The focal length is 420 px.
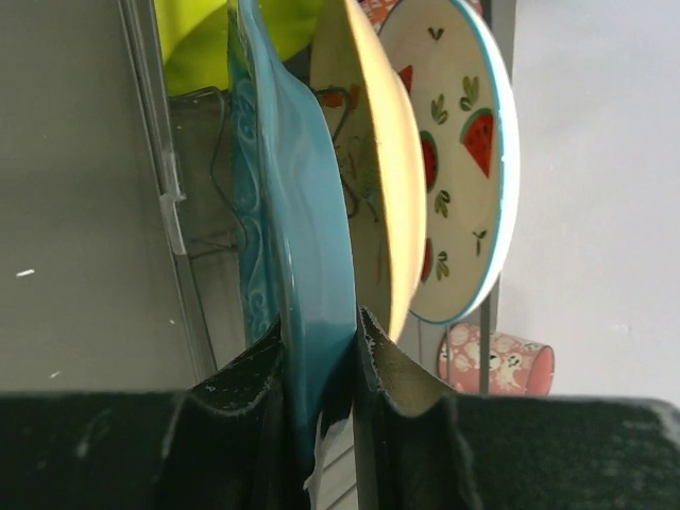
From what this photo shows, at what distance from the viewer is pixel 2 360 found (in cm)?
21.9

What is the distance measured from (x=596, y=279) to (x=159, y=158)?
54.6cm

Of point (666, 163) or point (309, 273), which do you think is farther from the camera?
point (666, 163)

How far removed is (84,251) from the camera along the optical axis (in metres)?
0.239

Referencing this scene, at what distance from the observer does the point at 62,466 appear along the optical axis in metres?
0.030

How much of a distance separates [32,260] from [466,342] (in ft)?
1.485

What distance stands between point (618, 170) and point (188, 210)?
0.510 metres

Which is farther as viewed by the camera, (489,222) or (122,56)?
(122,56)

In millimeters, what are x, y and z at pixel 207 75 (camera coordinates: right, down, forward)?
(-87, -120, 272)

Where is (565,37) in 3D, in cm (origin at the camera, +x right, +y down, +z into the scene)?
(28.9, -28.3, 52.7)

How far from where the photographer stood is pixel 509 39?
0.559m

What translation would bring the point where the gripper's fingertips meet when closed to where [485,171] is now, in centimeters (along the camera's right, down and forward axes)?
(7.2, -6.1, 4.8)

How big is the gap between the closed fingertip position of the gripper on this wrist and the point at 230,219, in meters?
0.176

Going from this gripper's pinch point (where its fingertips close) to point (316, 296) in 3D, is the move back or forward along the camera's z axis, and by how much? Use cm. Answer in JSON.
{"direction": "back", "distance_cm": 4.7}

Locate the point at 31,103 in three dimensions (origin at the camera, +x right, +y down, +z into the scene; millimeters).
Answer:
(-159, -80, 213)

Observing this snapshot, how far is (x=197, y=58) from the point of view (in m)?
0.264

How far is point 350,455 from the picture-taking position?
43.7cm

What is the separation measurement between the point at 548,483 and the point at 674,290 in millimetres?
599

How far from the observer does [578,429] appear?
0.032 m

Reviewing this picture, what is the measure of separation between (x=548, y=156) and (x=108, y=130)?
537 millimetres

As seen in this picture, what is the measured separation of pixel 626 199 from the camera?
0.510 m

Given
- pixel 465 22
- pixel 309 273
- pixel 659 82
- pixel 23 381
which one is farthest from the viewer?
pixel 659 82

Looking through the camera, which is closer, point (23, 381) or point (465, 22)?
point (465, 22)

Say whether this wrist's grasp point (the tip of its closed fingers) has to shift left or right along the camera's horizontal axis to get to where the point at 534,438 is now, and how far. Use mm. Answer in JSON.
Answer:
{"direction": "right", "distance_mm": 19}

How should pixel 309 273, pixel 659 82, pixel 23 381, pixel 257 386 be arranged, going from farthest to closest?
pixel 659 82 → pixel 23 381 → pixel 309 273 → pixel 257 386

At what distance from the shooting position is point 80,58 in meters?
0.224
